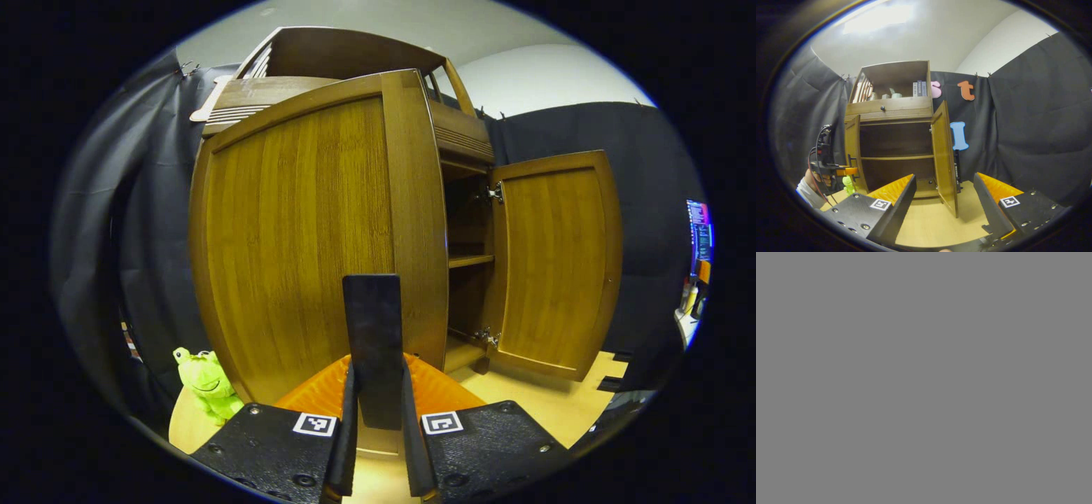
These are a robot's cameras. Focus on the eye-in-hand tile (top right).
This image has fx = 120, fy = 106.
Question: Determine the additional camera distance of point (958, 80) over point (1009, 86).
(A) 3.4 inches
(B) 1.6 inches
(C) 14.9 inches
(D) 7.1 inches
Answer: C

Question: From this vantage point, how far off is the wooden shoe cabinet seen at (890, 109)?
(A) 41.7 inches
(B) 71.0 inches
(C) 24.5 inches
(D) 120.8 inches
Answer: C

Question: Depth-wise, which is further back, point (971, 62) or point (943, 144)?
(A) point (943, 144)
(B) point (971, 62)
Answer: B

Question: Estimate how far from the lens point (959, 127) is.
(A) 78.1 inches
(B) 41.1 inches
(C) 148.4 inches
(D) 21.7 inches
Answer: B

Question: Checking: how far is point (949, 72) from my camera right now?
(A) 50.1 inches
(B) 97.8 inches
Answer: A

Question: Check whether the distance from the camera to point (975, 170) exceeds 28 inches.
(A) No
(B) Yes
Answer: B

